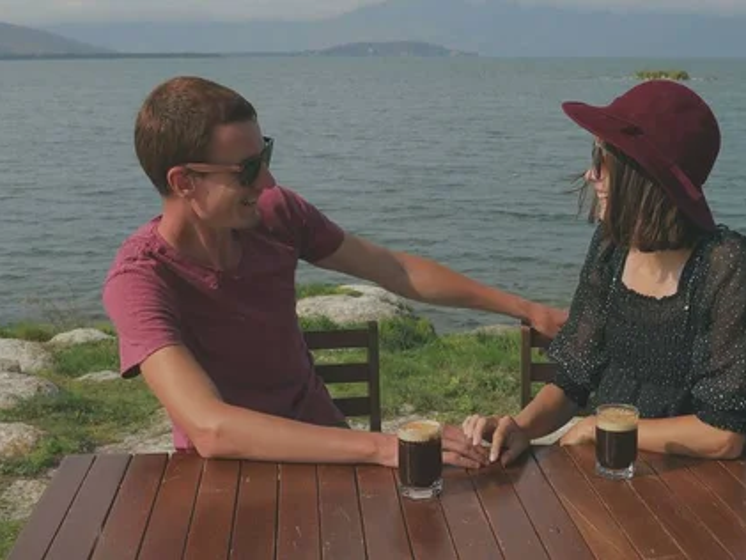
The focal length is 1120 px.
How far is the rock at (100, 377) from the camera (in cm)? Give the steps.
Edge pixels: (75, 379), (119, 374)
Physical size ≈ 36.4 cm
Size in pixels = √((119 - 75)² + (379 - 374)²) = 44 px
Depth = focal length × physical size / size in pixels = 1120 × 36.4 / 44 = 926.5 cm
